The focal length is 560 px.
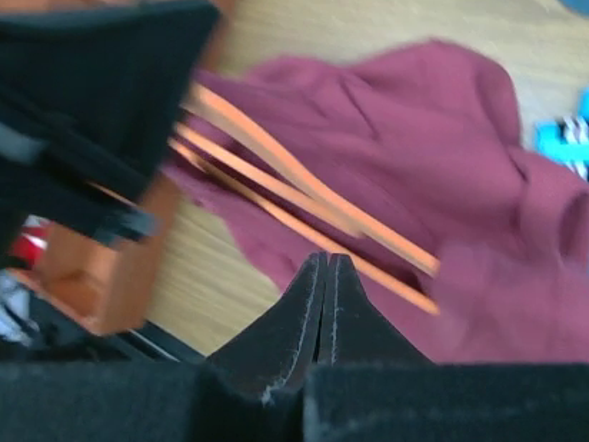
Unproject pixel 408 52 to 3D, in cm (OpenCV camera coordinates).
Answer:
(7.4, -11.0, 35.6)

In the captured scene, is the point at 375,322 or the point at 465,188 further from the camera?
the point at 465,188

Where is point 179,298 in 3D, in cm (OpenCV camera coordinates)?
(-9.5, 6.4, 48.7)

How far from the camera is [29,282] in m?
0.517

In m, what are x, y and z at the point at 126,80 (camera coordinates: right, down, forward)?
(-0.059, -0.049, 0.201)

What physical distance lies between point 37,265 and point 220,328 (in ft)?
0.587

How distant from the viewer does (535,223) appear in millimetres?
267

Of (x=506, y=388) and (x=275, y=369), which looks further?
(x=275, y=369)

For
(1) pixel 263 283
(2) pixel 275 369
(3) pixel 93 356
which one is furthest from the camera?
(3) pixel 93 356

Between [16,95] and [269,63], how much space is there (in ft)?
0.880

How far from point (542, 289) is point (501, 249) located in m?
0.087

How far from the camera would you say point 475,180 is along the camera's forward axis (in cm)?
28.9

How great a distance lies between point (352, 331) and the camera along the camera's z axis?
3.64 inches

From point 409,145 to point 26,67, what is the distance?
0.211 metres

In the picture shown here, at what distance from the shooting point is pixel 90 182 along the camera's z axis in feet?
0.631

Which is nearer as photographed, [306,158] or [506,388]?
[506,388]

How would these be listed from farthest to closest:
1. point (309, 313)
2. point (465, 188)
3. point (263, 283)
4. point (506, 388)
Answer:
point (263, 283)
point (465, 188)
point (309, 313)
point (506, 388)

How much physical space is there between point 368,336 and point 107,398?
0.059 metres

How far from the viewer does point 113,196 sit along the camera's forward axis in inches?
7.66

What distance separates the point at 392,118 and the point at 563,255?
0.130 m

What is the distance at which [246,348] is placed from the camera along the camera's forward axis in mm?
87

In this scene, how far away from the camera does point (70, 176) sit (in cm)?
18.7

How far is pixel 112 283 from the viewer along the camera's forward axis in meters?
0.464
